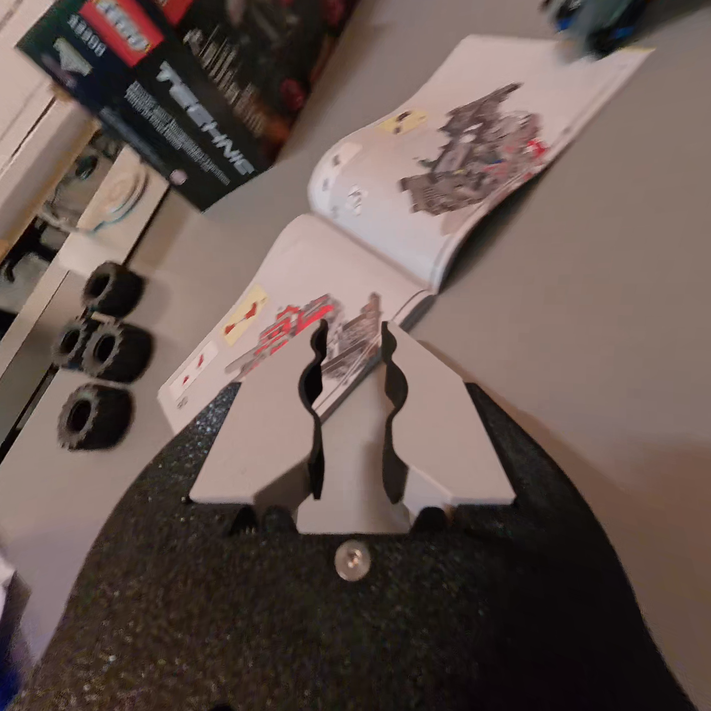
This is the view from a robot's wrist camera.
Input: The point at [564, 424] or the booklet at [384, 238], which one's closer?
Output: the point at [564, 424]
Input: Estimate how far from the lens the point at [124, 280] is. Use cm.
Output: 29.0 cm
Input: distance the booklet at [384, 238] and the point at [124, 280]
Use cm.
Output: 26.3 cm
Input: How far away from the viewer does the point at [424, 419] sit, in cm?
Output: 8.2 cm
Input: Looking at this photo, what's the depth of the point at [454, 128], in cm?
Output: 20.6 cm
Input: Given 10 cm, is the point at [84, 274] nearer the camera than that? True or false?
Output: false
